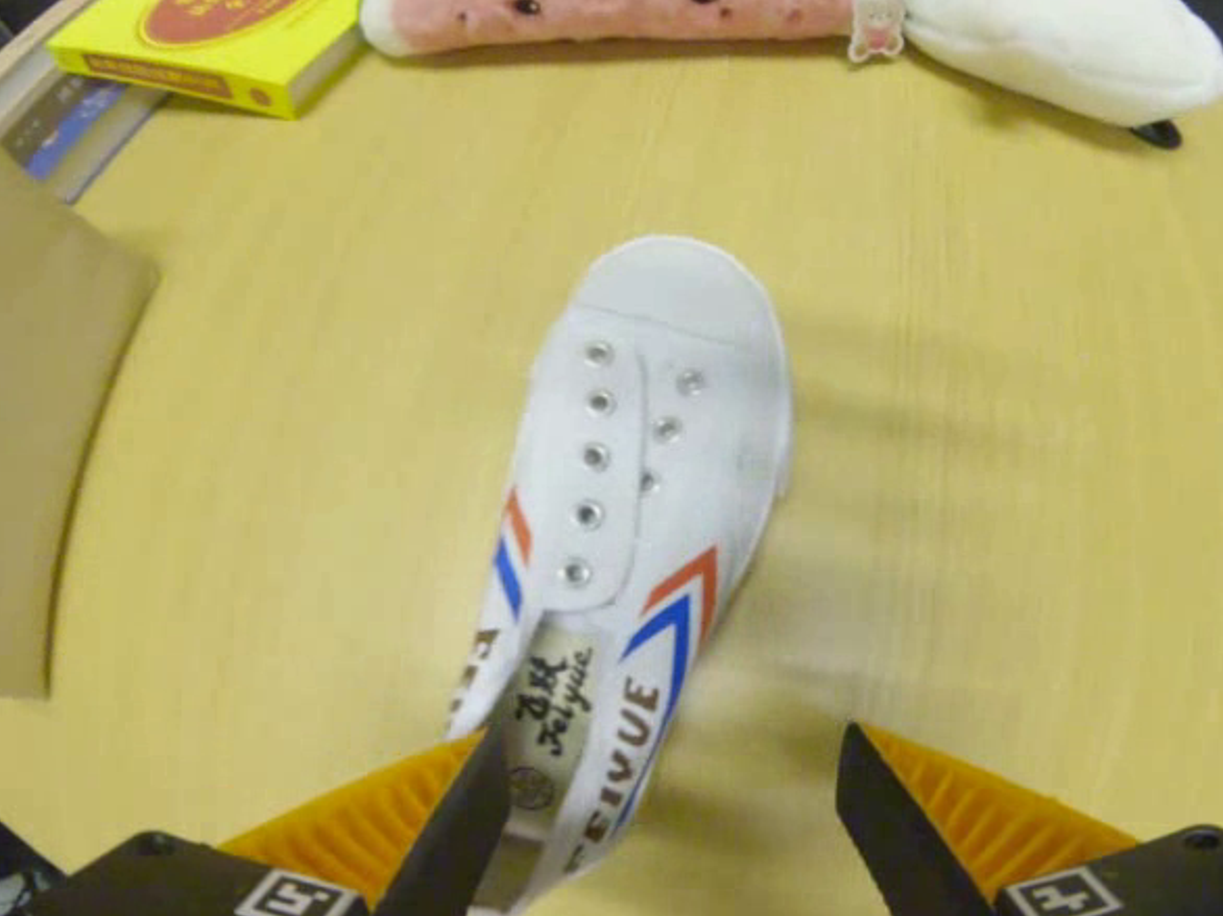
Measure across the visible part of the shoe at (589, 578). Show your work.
Real size: about 6.5 cm
Edge pixels: (493, 554), (725, 612)
Size in the image = sqrt((725 - 493)^2 + (612 - 554)^2) = 239 px
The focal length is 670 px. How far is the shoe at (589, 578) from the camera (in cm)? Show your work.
Distance = focal length * real size / size in the image = 670 * 6.5 / 239 = 18.2 cm
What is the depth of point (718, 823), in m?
0.179
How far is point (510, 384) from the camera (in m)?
0.239
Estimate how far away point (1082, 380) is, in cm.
23.8
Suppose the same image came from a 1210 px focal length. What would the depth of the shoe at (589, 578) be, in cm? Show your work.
Distance = focal length * real size / size in the image = 1210 * 6.5 / 239 = 32.9 cm
